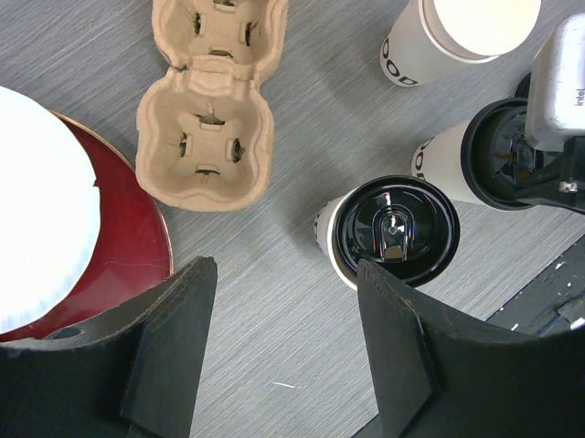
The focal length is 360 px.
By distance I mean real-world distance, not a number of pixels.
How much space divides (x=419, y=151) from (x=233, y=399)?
1.069 ft

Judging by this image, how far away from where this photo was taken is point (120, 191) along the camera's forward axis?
335 mm

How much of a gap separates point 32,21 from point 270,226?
28.8cm

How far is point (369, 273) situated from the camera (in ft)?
0.415

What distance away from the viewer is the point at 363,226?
0.897ft

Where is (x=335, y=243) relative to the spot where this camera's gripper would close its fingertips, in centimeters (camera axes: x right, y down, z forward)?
(3.5, -0.1, 12.2)

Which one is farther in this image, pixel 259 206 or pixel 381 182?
pixel 259 206

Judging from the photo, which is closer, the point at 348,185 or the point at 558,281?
the point at 348,185

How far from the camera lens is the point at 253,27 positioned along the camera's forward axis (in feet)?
1.028

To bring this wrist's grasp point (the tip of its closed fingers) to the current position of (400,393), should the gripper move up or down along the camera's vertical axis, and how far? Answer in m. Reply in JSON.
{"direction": "down", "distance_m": 0.027}

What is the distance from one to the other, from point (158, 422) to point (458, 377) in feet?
0.228

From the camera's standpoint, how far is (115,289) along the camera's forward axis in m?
0.345

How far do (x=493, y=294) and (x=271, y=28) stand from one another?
0.372 meters

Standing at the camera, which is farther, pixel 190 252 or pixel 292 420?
pixel 292 420

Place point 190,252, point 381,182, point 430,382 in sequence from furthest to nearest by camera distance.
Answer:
point 190,252, point 381,182, point 430,382

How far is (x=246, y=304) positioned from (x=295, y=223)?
0.099 m

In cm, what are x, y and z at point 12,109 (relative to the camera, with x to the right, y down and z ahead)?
(-22.9, -9.2, 29.0)

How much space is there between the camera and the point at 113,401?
0.064m

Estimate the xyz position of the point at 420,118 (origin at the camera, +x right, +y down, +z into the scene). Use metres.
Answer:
(0.139, -0.112, 0.389)

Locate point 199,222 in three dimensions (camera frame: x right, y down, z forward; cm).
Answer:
(-9.3, 0.1, 35.9)

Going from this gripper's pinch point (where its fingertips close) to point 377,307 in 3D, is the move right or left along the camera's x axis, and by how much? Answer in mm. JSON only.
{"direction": "right", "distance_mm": 30}

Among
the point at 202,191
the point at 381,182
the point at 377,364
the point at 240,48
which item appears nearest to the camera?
the point at 377,364

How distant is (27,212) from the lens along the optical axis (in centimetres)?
30.8

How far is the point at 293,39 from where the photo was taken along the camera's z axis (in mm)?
362

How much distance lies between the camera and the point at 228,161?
324mm

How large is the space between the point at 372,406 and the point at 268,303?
0.562 ft

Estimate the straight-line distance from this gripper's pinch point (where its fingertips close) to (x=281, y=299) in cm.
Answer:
23.7
